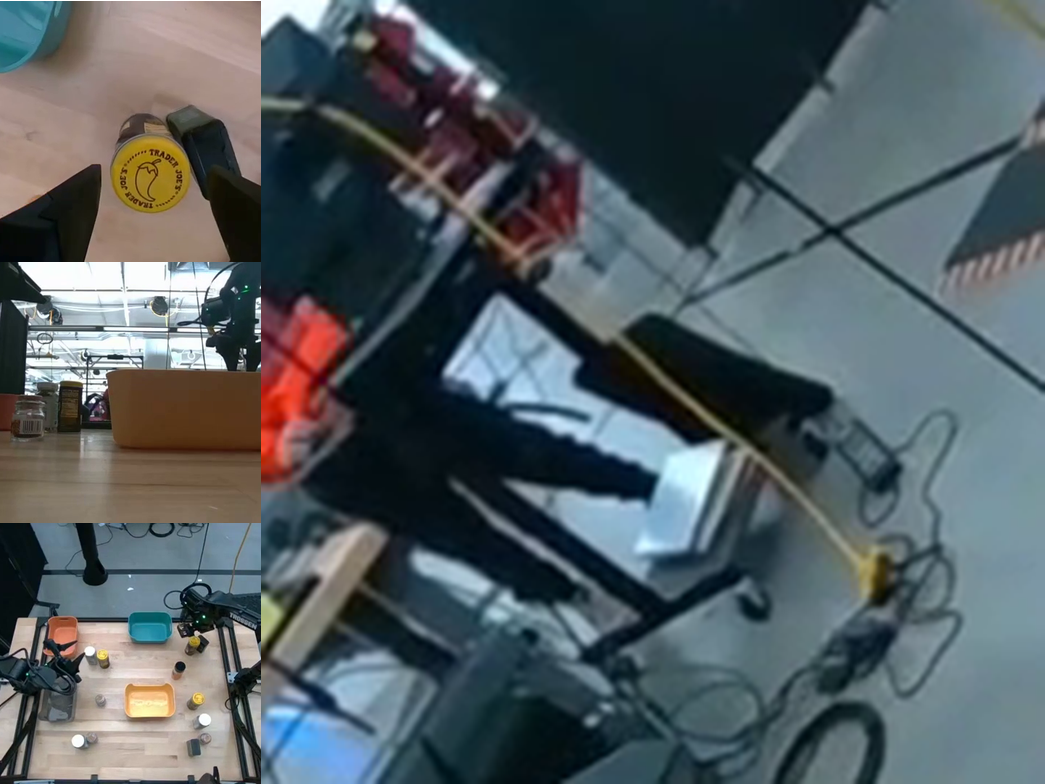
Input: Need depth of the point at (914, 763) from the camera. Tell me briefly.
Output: About 2.2 m.
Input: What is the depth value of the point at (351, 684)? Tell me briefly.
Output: Looks like 3.0 m.
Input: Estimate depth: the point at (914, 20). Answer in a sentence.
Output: The point at (914, 20) sits about 5.3 m away.
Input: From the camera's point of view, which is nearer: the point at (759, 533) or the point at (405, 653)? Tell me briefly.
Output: The point at (405, 653), I think.
